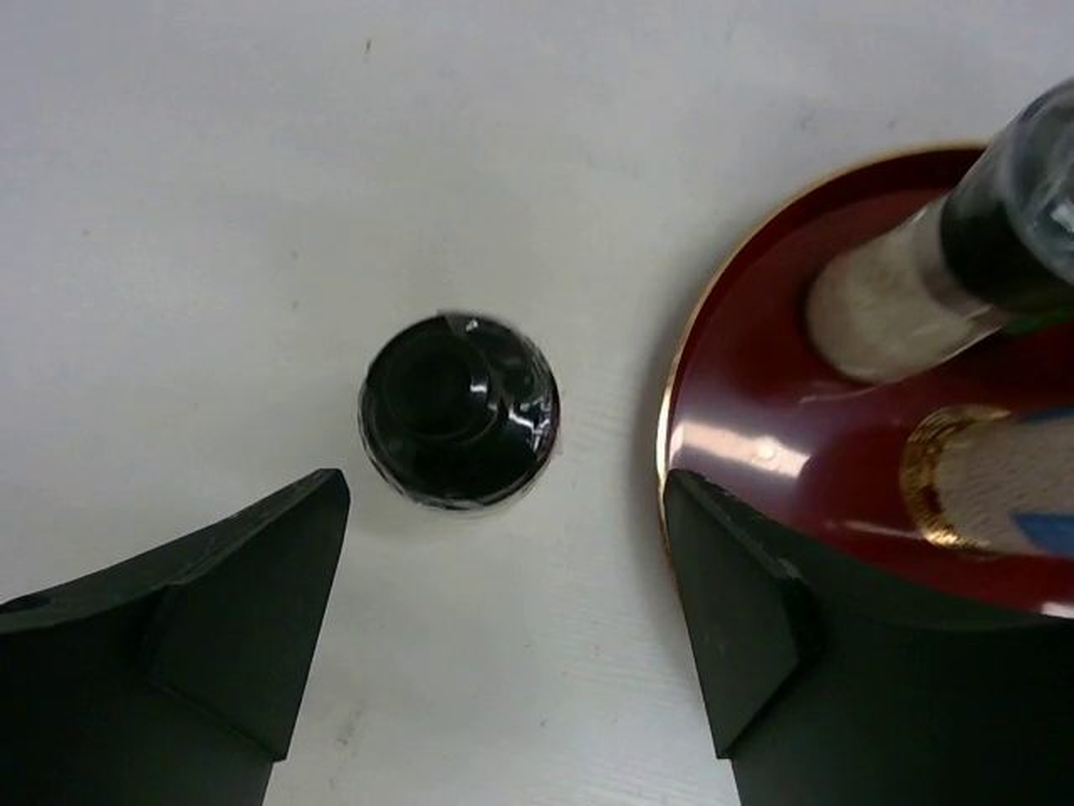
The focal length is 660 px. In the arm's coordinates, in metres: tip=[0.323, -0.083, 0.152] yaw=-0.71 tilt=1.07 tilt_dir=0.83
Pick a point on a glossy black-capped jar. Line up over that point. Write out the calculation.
Glossy black-capped jar: pixel (457, 408)
Going straight down, the gripper lands at: (501, 494)
Gap right in the picture ≈ -0.011 m
Gap up in the picture ≈ 0.019 m
Picture right, in the arm's axes = (cos(yaw), sin(yaw)) = (cos(-0.71), sin(-0.71)) = (0.758, -0.652)
Picture up, in the arm's axes = (-sin(yaw), cos(yaw)) = (0.652, 0.758)
Move = gap right × picture right + gap up × picture up = -0.011 × (0.758, -0.652) + 0.019 × (0.652, 0.758) = (0.004, 0.022) m
Target = tip + move = (0.323, -0.083) + (0.004, 0.022) = (0.327, -0.061) m
Distance to move = √(0.004² + 0.022²) = 0.022 m
Lined up before the move (within 0.02 m)? 0.022 ≥ 0.02, so no
